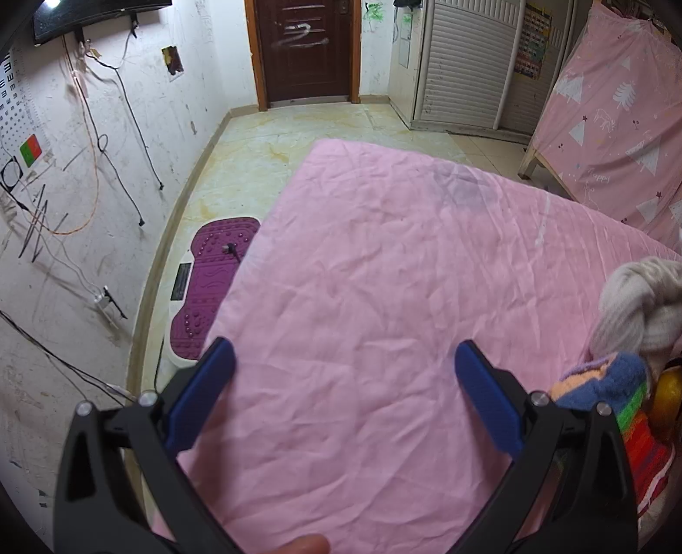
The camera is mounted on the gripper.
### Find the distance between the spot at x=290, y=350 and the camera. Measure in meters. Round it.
Around 0.11 m

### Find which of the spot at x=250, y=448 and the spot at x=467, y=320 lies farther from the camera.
The spot at x=467, y=320

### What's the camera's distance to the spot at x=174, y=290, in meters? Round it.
Around 0.85 m

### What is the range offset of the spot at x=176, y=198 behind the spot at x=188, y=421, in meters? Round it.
Around 1.12 m

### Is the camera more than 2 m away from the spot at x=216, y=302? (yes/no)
No

